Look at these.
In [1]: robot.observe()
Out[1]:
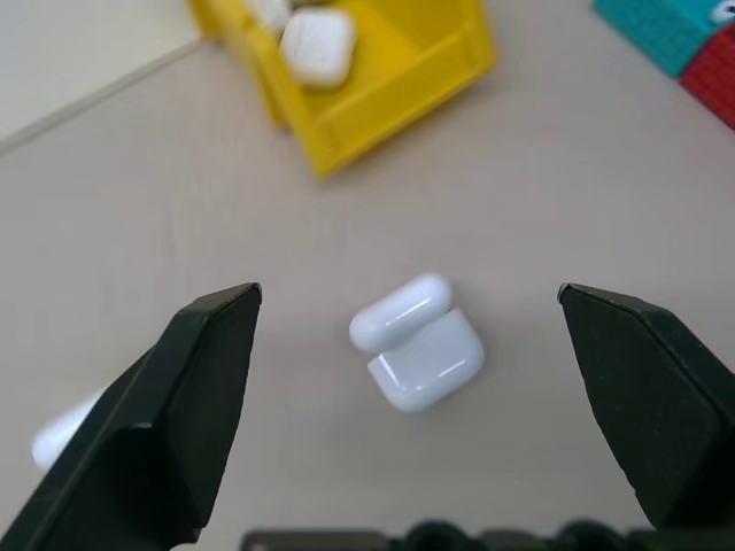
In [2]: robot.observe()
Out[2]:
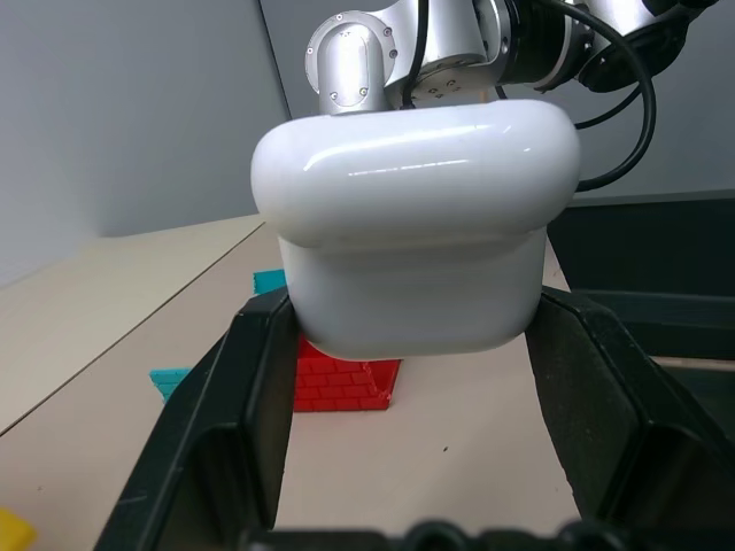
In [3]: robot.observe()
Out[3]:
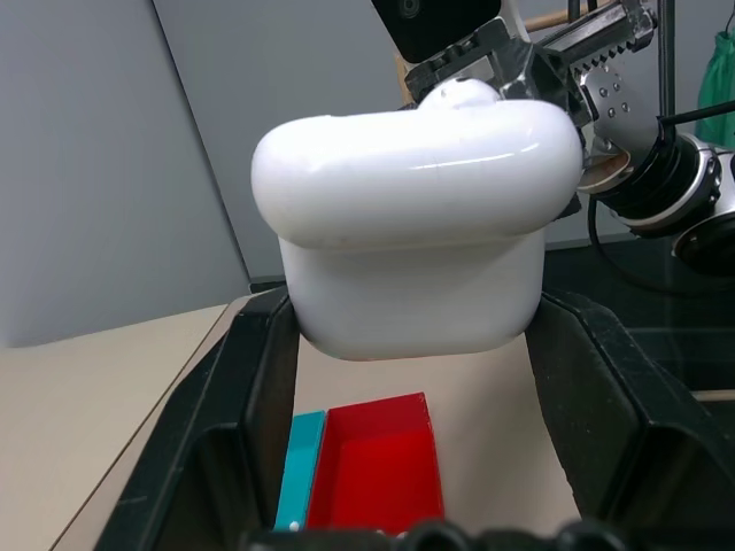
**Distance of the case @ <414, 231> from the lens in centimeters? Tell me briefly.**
6.9 cm, roughly.

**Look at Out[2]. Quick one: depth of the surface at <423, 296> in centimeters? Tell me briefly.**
Looks like 8.3 cm.

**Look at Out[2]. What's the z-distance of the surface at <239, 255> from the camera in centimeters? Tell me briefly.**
Somewhere near 56.2 cm.

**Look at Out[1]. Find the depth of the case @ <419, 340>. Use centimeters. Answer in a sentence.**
Its depth is about 19.2 cm.

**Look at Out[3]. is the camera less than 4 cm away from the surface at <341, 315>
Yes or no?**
no

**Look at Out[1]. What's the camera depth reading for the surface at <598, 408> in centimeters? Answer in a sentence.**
It's 8.7 cm away.

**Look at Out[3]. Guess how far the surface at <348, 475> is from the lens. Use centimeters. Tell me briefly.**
Roughly 30.6 cm.

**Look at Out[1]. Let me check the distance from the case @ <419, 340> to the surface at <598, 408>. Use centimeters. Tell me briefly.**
10.8 cm

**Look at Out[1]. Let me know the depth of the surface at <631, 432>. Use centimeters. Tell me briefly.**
Maybe 7.6 cm.

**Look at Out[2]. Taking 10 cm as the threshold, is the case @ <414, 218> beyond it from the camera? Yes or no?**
no

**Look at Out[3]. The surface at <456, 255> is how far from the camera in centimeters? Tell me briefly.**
Roughly 8.2 cm.

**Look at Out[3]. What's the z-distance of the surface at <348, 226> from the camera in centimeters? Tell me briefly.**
About 6.9 cm from the camera.

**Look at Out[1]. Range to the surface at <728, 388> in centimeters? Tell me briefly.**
Around 6.1 cm.

